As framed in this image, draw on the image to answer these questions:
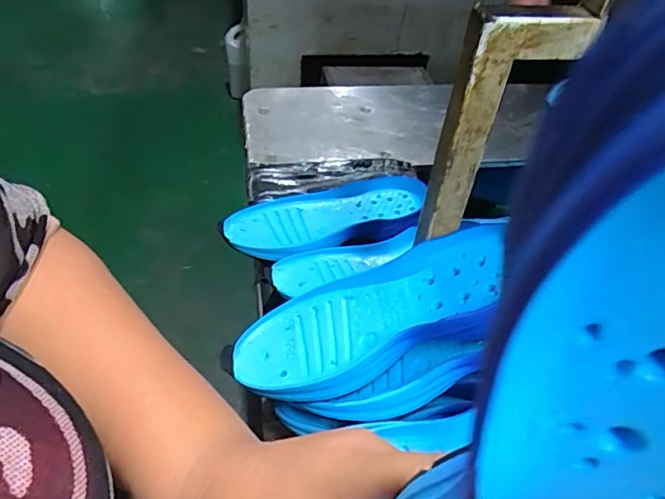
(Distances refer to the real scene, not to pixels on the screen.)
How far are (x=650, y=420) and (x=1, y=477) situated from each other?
0.16 meters

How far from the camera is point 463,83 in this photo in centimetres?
33.6

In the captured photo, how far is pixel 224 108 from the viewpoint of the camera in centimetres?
200.5

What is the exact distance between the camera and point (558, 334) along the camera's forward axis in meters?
0.09

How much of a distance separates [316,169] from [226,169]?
1.15 metres

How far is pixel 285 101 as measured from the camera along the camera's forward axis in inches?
33.32

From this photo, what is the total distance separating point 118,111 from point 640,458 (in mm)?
2269

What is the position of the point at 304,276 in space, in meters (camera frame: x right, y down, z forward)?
(-0.030, 0.028, 0.553)

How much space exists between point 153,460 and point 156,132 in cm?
196.9

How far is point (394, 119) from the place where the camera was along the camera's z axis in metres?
0.85

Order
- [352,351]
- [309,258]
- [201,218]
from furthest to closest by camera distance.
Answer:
1. [201,218]
2. [309,258]
3. [352,351]

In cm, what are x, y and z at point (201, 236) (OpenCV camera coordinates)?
(-42.3, -4.4, 168.0)

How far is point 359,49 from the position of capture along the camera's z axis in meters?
1.58

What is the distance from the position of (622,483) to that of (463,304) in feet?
0.93

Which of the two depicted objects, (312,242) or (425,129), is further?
(425,129)

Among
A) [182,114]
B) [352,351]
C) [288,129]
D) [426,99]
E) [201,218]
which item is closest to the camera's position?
[352,351]

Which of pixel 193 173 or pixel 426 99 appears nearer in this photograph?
pixel 426 99

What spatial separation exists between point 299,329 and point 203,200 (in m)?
1.33

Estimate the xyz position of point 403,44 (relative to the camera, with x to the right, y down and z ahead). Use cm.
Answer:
(21.4, -62.2, 157.4)

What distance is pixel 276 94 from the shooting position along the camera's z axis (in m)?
0.86

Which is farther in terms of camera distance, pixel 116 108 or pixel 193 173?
pixel 116 108

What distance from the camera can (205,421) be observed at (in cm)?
23.6

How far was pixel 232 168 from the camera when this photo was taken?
180.5cm
